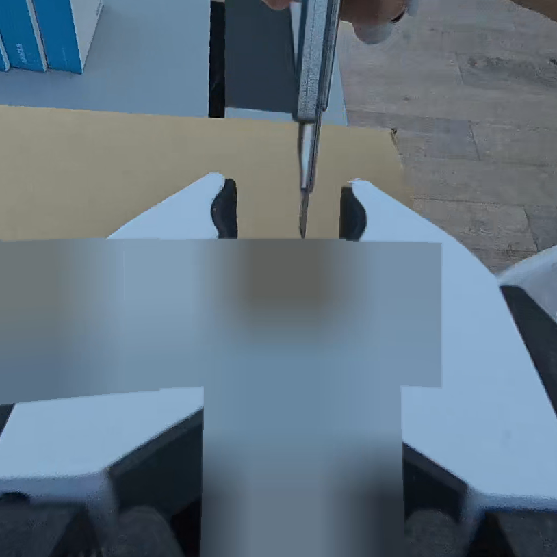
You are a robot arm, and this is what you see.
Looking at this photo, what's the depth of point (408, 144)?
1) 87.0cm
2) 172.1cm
2
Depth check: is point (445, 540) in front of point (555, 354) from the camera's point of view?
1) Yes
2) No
1
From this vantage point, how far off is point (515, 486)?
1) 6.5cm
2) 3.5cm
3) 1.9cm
1
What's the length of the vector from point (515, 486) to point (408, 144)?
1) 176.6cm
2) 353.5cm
1
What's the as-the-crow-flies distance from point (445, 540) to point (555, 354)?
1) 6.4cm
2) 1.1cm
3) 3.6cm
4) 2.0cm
3
